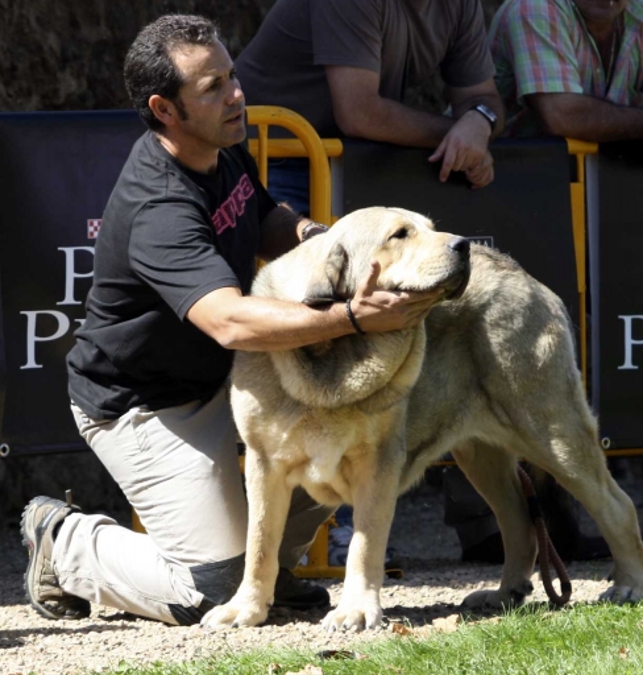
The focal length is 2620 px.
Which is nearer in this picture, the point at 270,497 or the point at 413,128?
the point at 270,497

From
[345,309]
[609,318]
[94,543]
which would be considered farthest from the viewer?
[609,318]

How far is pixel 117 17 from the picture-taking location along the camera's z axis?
1584cm

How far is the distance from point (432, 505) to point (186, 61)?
24.2 feet

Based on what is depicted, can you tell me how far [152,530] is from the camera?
10.2m

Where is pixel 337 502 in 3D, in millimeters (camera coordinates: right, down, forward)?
(60, 603, 9545)

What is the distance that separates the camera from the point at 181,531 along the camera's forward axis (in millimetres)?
10004

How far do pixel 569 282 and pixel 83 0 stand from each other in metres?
4.58

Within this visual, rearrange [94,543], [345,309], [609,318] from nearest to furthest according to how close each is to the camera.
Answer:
[345,309] → [94,543] → [609,318]

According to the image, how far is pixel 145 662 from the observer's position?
821 centimetres

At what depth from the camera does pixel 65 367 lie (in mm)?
11435

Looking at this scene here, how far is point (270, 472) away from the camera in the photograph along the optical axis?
9.08 meters

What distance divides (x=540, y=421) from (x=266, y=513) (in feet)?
4.10

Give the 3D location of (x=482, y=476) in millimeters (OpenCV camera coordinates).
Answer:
(650, 560, 10546)

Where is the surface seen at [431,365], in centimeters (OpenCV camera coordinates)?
(41, 10, 970)

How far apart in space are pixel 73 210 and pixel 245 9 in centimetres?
526

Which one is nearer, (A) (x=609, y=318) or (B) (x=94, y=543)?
(B) (x=94, y=543)

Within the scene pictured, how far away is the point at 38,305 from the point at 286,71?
181 cm

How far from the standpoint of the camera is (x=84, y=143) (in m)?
11.4

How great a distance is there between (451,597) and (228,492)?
138 cm

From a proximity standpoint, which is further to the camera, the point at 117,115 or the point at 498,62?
the point at 498,62

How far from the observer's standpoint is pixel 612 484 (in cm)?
998

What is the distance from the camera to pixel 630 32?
42.9 feet
